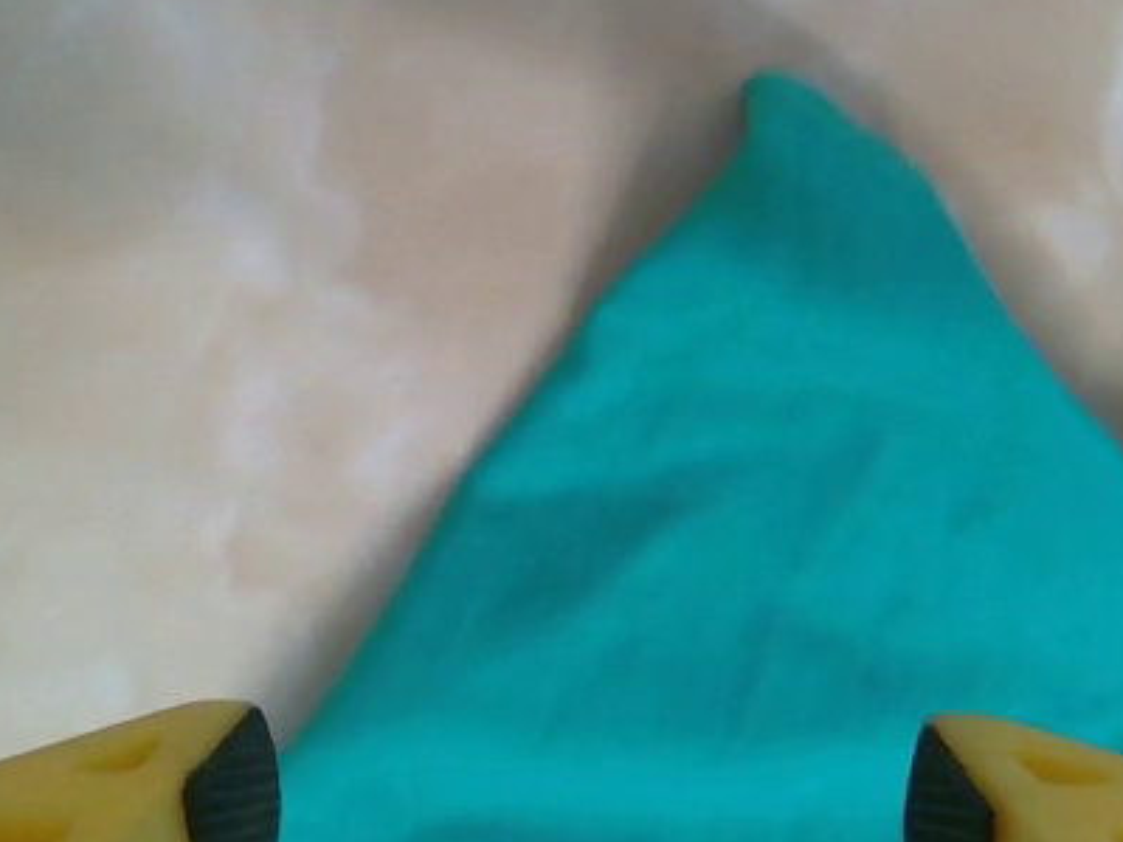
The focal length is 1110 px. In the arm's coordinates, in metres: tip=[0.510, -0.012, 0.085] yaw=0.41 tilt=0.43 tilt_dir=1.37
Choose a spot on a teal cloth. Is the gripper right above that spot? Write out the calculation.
Teal cloth: pixel (800, 511)
Where the gripper would land: (483, 568)
Error right in the image ≈ 0.045 m
Error up in the image ≈ 0.006 m
Image right, in the arm's axes = (cos(yaw), sin(yaw)) = (cos(0.41), sin(0.41)) = (0.917, 0.399)
Image up, in the arm's axes = (-sin(yaw), cos(yaw)) = (-0.399, 0.917)
Move = error right × image right + error up × image up = 0.045 × (0.917, 0.399) + 0.006 × (-0.399, 0.917) = (0.039, 0.023) m
Target = tip + move = (0.510, -0.012) + (0.039, 0.023) = (0.549, 0.011) m
Length of the move = √(0.039² + 0.023²) = 0.045 m
Lined up (within 0.02 m)? 0.045 ≥ 0.02, so no
